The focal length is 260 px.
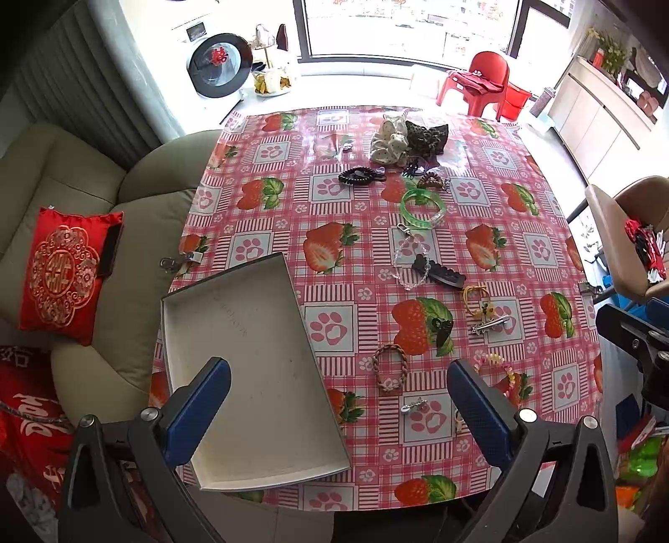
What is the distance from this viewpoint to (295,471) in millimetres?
264

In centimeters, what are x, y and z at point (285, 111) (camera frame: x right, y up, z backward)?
(-13.3, 44.8, -54.8)

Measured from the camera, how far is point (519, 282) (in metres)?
0.342

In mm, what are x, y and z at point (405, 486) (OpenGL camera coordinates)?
(88, -260, -249)

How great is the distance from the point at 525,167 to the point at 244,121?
0.706 metres

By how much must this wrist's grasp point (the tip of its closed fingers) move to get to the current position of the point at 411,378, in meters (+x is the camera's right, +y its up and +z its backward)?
(0.095, -0.084, -0.175)

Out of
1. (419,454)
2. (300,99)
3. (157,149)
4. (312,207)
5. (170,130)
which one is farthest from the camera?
(300,99)

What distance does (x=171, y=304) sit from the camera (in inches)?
13.53

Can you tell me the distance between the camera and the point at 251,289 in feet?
1.177

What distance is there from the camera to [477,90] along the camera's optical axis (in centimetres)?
107.5

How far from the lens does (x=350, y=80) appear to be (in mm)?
1666

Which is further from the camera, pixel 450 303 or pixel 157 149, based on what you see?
pixel 157 149

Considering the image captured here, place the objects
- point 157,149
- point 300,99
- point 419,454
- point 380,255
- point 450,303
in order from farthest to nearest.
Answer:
1. point 300,99
2. point 157,149
3. point 380,255
4. point 450,303
5. point 419,454

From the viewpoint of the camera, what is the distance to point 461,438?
0.267 metres

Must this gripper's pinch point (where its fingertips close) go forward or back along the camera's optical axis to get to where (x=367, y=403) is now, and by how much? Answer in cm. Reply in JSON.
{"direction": "forward", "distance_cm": 16.7}

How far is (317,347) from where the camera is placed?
329 mm

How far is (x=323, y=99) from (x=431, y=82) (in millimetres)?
854

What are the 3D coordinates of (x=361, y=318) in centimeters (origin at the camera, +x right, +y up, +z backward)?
(3.2, -4.4, -34.0)

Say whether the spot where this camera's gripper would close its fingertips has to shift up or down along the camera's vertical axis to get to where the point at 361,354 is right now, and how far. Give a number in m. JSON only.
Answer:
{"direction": "down", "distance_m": 0.055}

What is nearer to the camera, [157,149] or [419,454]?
[419,454]

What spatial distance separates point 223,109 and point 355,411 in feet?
6.699

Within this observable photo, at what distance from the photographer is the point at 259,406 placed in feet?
0.978

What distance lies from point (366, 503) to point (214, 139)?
888mm

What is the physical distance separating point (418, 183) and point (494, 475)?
49.0cm

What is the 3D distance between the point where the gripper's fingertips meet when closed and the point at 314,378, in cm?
20.0

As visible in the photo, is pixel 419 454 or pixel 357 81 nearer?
pixel 419 454

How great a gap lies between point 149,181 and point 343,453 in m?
0.892
